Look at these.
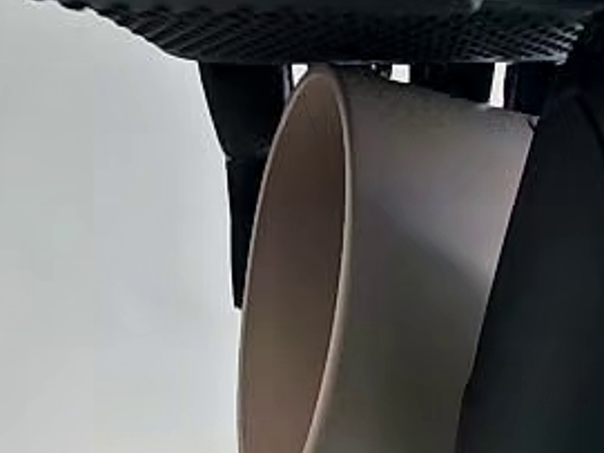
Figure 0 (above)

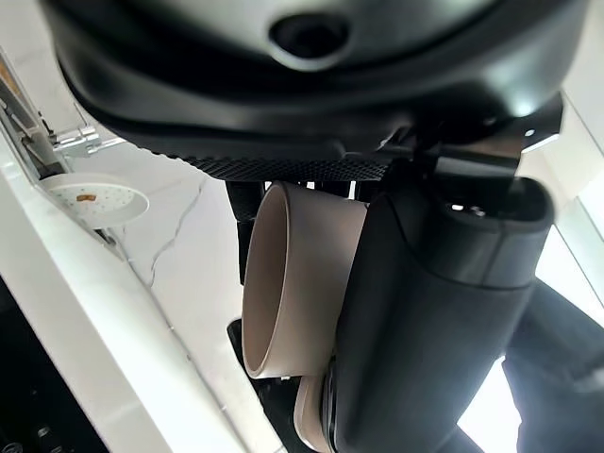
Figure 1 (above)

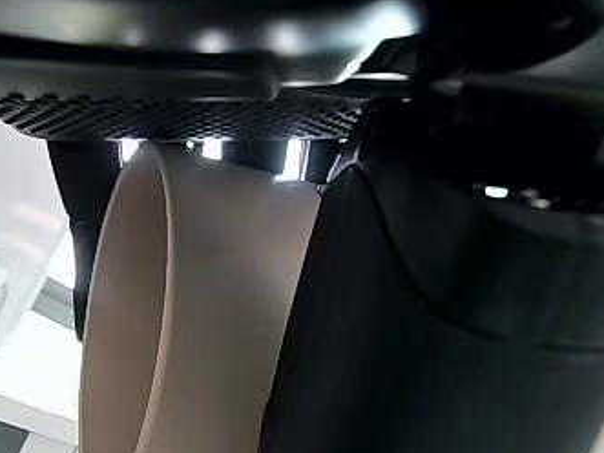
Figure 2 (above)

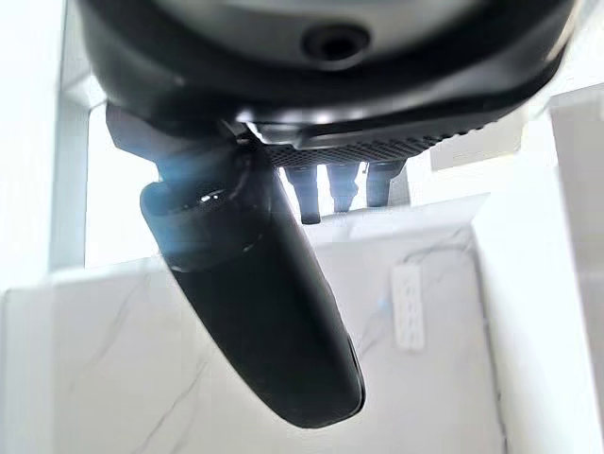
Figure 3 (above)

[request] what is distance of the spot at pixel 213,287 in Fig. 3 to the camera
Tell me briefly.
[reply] It's 0.063 meters away.
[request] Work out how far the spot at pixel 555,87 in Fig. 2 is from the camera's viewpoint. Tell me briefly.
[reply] Estimated at 0.062 meters.
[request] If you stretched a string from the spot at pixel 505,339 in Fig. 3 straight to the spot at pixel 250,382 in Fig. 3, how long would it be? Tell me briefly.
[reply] Close to 0.592 meters.
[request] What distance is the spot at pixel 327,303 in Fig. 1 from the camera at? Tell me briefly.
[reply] Depth: 0.098 meters.
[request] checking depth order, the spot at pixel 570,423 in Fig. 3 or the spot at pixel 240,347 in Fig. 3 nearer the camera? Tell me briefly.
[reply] the spot at pixel 240,347 in Fig. 3
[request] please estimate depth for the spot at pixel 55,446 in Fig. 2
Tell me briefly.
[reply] Its depth is about 0.858 meters.
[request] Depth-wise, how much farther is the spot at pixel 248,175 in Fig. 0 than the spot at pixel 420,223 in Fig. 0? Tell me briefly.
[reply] About 0.060 meters further away.
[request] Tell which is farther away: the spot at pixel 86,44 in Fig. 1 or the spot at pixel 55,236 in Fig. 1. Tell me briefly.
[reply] The spot at pixel 55,236 in Fig. 1, I'd say.
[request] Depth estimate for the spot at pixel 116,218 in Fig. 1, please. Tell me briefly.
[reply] It's 0.543 meters away.
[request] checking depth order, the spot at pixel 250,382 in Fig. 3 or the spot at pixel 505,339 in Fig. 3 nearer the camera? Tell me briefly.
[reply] The spot at pixel 250,382 in Fig. 3 is closer to the camera.
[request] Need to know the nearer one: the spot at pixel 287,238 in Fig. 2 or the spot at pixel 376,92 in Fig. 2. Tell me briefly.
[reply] Going with the spot at pixel 376,92 in Fig. 2.
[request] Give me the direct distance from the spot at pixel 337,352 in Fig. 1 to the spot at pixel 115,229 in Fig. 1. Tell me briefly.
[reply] The distance is about 0.834 meters.
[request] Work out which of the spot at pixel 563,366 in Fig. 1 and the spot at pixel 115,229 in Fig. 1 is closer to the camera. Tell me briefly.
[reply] The spot at pixel 563,366 in Fig. 1 is the nearer one.
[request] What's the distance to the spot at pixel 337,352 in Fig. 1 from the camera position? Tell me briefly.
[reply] 0.090 meters.
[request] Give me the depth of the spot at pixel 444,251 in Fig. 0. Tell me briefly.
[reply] It's about 0.098 meters away.
